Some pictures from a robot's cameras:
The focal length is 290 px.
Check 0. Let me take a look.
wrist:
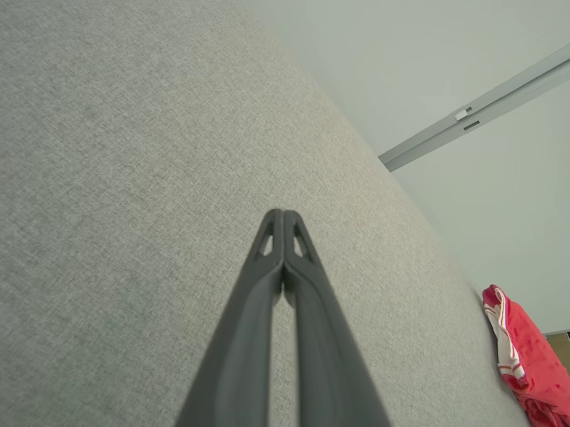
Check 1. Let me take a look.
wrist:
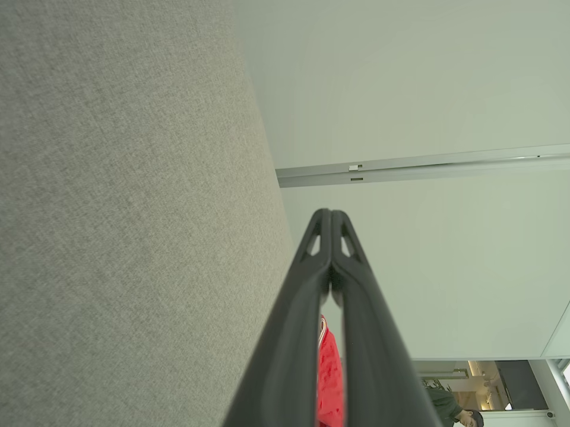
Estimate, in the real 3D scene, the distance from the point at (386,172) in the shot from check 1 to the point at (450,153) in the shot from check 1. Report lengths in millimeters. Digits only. 167
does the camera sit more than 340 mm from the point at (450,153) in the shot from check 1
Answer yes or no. Yes
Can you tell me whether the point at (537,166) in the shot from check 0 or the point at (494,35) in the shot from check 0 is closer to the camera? point at (494,35) in the shot from check 0
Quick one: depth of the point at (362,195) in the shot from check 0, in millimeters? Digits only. 338
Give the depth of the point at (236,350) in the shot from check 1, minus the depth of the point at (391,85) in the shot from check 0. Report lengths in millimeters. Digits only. -370
